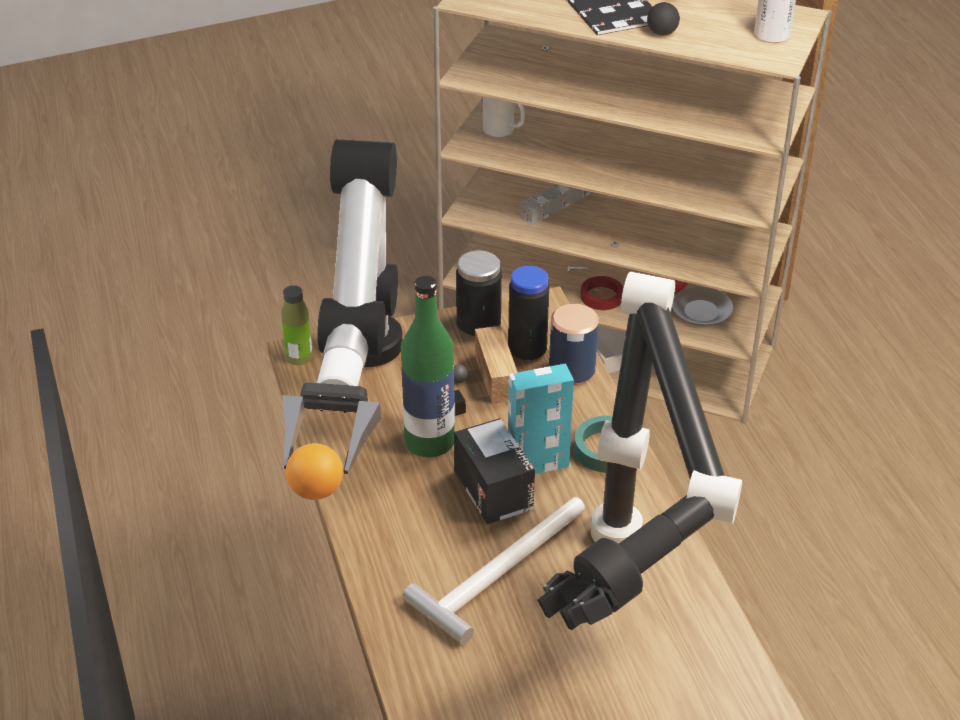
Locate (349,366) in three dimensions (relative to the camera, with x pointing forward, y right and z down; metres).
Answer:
(2.191, -0.185, 0.009)

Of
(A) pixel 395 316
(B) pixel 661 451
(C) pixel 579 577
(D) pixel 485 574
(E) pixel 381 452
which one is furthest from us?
(A) pixel 395 316

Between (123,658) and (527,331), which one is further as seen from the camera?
(123,658)

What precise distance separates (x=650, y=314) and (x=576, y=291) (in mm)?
1730

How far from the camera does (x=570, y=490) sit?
7.404ft

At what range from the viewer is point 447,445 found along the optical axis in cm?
230.9

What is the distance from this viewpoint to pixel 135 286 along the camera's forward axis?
4.024 m

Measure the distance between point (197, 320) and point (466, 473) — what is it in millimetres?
1845

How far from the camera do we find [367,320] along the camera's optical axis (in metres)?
2.241

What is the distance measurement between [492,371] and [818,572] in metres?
1.224

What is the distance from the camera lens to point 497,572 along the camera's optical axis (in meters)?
2.110

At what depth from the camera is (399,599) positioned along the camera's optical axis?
209.9 centimetres

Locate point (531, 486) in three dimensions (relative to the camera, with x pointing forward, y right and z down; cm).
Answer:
(219.4, 7.3, 18.0)

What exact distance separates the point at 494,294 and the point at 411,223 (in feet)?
5.908

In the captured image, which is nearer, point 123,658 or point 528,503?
point 528,503

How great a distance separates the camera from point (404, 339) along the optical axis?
7.236 feet

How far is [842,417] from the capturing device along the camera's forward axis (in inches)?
143.62
